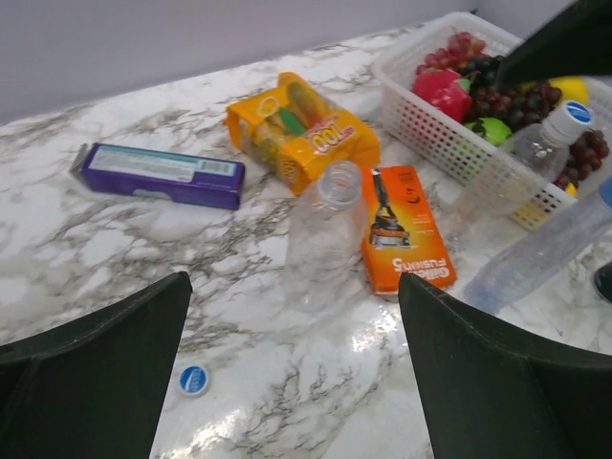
> From which side should air be blown at the loose blue cap at (193, 380) to move it toward the photo's middle, right or left?
left
> Reading the image from its top edge downward, does the loose blue cap at (193, 380) come before the orange pouch?
no
> To stack the loose blue cap at (193, 380) on top of the orange pouch, which way across the picture must the loose blue cap at (193, 380) be moved, left or right?
right
